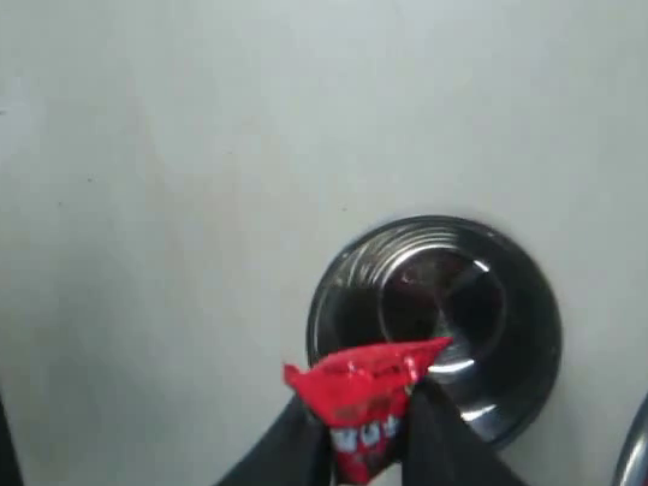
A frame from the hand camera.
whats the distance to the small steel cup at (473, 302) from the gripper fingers Around 11.0cm, I'd say.
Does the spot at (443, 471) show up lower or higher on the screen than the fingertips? The spot at (443, 471) is lower in the photo.
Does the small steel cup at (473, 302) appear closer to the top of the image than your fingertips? Yes.
